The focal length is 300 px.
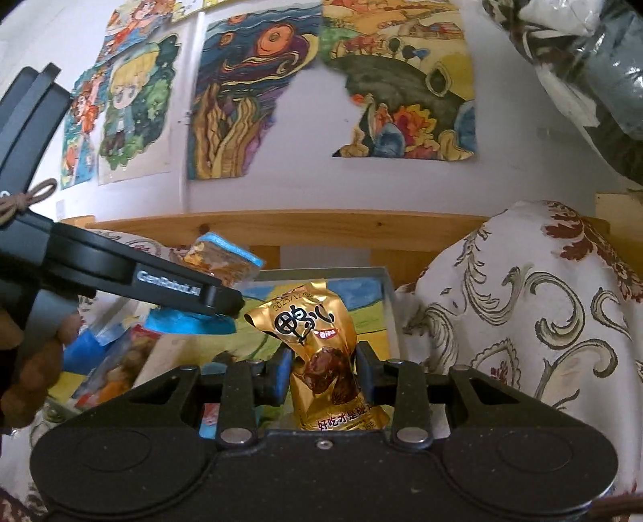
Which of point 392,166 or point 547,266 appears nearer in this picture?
point 547,266

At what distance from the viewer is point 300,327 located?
14.3cm

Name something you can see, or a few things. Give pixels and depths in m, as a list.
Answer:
- gold packet (321, 361): 0.132 m

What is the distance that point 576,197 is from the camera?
38.6cm

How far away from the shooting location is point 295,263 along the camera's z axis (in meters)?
0.457

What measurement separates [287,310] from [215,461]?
0.344 feet

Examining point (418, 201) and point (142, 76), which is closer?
point (418, 201)

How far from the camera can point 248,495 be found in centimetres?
3.7

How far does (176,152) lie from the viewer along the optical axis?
530mm

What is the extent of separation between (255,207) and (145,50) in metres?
0.531

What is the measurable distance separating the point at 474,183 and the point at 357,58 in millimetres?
287

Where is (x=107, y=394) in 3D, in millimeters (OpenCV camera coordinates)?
(-195, 117, 200)

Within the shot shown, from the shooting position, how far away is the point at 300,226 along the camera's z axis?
17.25 inches

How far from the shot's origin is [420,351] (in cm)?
24.6

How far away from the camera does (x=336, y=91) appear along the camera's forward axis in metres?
0.451

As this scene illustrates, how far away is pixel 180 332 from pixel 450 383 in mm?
172

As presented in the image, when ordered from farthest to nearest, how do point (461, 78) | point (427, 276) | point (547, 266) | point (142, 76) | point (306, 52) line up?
point (142, 76) > point (306, 52) > point (461, 78) > point (427, 276) > point (547, 266)

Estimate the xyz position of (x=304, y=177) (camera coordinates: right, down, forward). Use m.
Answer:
(-0.028, -0.141, 0.492)
